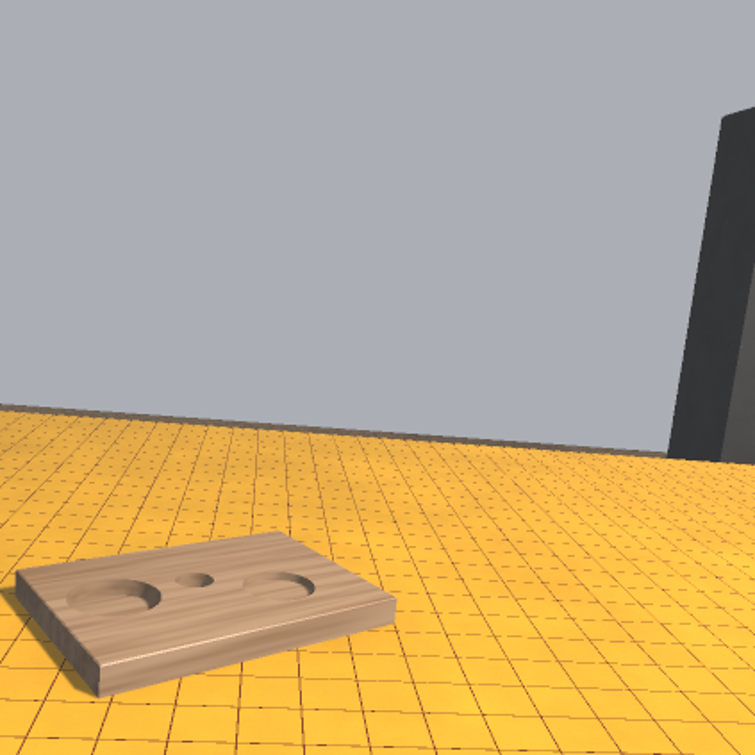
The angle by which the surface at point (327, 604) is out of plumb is 88°.
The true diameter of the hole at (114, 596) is 3.6 cm.
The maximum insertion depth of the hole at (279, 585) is 0.4 cm.
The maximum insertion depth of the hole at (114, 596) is 0.7 cm.
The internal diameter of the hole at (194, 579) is 1.6 cm.
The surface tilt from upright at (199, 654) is 1°.
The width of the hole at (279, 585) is 3.1 cm.
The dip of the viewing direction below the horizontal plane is 8°.
